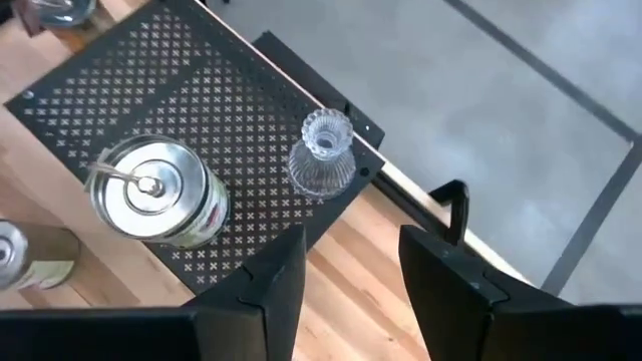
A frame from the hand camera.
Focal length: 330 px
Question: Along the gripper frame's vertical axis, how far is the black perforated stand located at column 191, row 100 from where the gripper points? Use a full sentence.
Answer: In the tool frame, the up-or-down offset from the tool line to the black perforated stand located at column 191, row 100 is 16 millimetres up.

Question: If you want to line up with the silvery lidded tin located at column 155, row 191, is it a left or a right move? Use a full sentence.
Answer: Relative to the gripper, the silvery lidded tin located at column 155, row 191 is on the left.

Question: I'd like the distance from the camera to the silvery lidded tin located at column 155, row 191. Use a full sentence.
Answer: Seen from the camera, the silvery lidded tin located at column 155, row 191 lies at a depth of 218 millimetres.

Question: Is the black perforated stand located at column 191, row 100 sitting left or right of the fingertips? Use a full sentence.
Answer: The black perforated stand located at column 191, row 100 lies to the gripper's left.

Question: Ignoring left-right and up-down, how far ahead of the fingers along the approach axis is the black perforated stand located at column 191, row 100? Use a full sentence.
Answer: The approach depth from the fingertips to the black perforated stand located at column 191, row 100 is about 243 millimetres.

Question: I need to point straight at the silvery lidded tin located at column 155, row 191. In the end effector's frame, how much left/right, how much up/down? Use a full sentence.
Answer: To center the silvery lidded tin located at column 155, row 191 on the tool axis, the gripper moves 126 millimetres left and 28 millimetres down.

